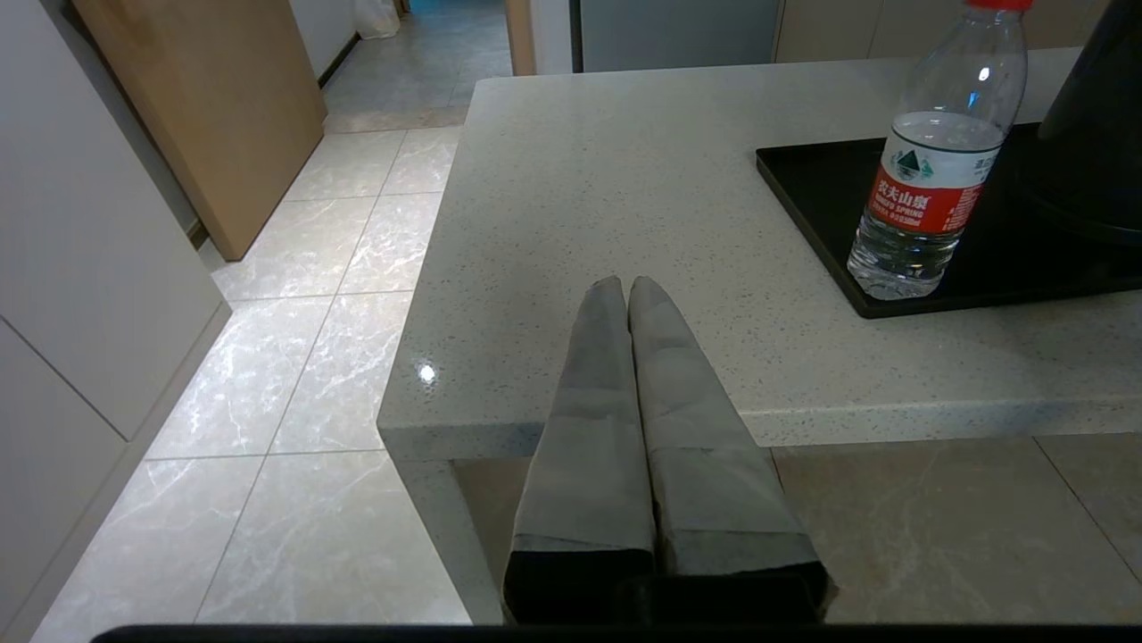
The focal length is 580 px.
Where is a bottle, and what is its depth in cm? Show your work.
Location: (965, 86)
Edge pixels: (891, 126), (992, 163)
Apparent size = √((992 - 891)² + (163 - 126)²) = 108 px
Physical size ≈ 6.6 cm
Distance = focal length · physical size / apparent size = 580 · 6.6 / 108 = 35.4 cm
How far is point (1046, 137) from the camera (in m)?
0.51
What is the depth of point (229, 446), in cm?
145.5
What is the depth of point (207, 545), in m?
1.27
